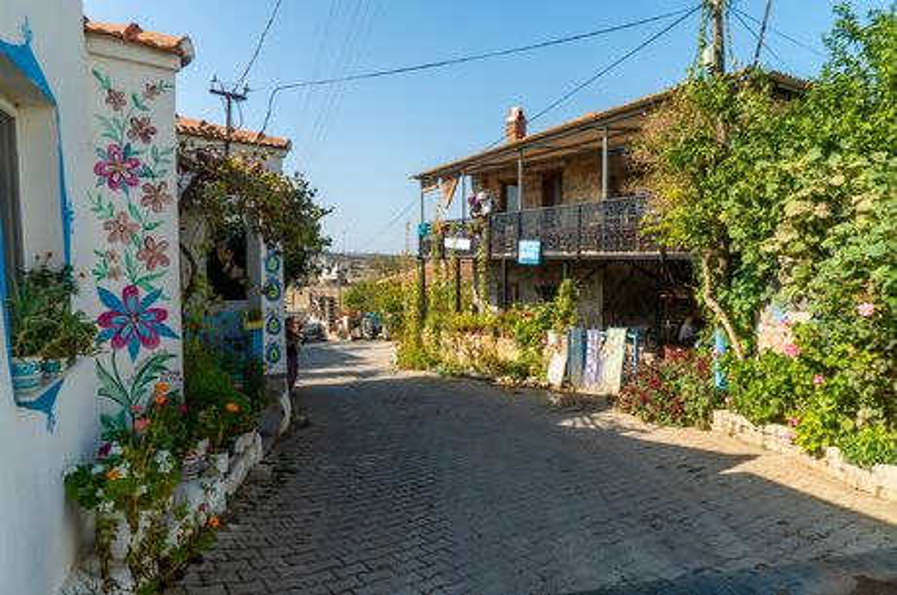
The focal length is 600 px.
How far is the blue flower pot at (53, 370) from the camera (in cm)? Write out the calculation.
Endpoints: (40, 364), (70, 364)
Actual span ≈ 14.5 cm
Apparent span = 70 - 40 = 30 px
Distance = focal length × actual span / apparent span = 600 × 14.5 / 30 = 290.0 cm
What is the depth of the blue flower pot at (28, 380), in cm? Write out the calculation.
Endpoints: (26, 357), (26, 397)
Actual span ≈ 18.0 cm
Apparent span = 397 - 357 = 40 px
Distance = focal length × actual span / apparent span = 600 × 18.0 / 40 = 270.0 cm
